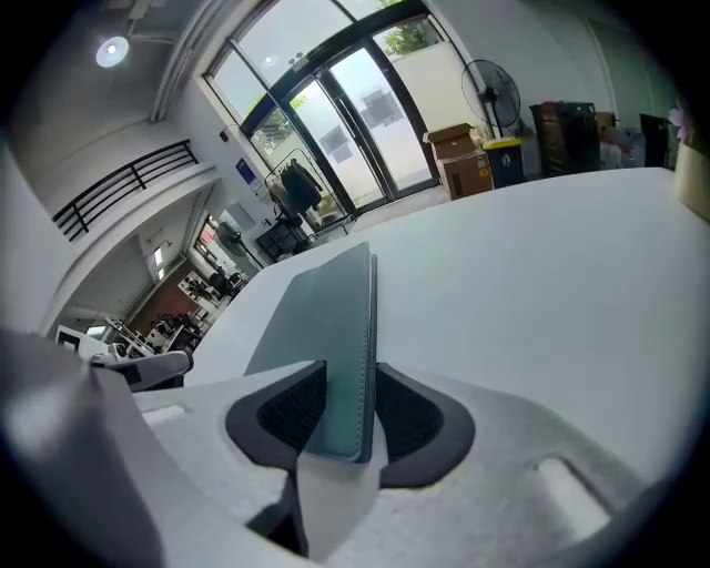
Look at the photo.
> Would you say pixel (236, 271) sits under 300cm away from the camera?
No
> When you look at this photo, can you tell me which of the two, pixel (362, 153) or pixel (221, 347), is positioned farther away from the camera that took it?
pixel (362, 153)
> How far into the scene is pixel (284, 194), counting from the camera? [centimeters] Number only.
249
